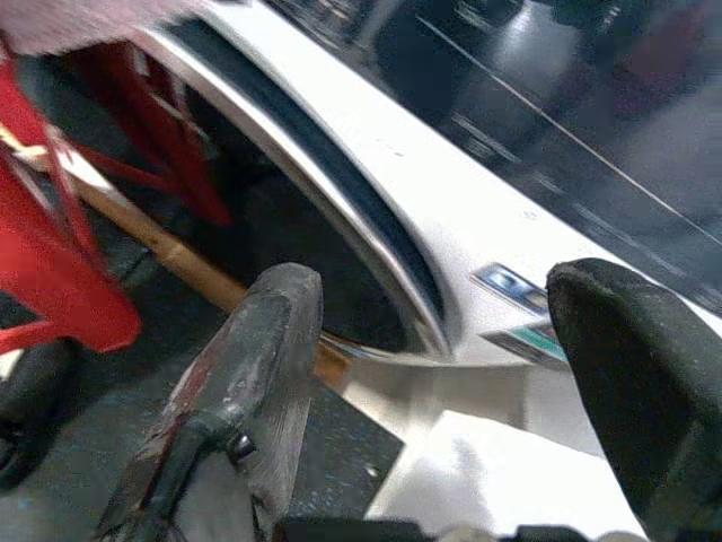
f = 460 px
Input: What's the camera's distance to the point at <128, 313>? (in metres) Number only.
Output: 0.60
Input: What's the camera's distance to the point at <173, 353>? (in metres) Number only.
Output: 0.64
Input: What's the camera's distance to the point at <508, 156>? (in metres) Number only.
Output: 0.16
